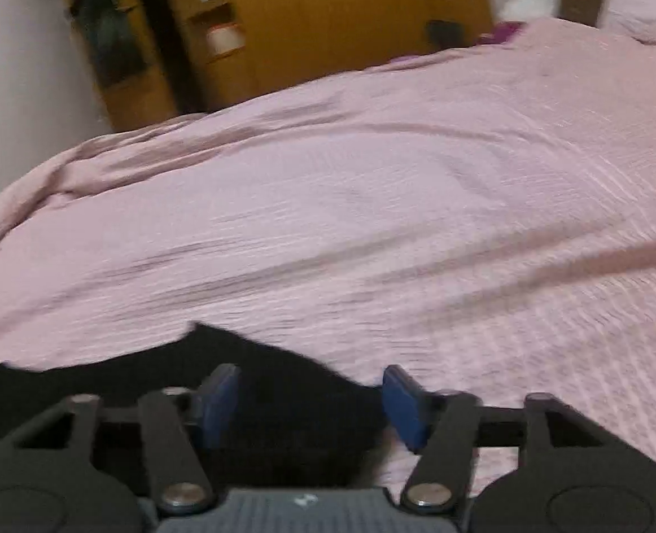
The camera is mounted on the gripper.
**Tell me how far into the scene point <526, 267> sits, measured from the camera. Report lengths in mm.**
264 mm

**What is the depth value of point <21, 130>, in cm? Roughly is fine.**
218 cm

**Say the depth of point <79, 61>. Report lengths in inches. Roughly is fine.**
117 in

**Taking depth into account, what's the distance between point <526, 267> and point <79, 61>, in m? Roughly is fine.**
4.02 m

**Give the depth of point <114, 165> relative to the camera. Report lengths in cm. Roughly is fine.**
96 cm

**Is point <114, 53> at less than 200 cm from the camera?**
no

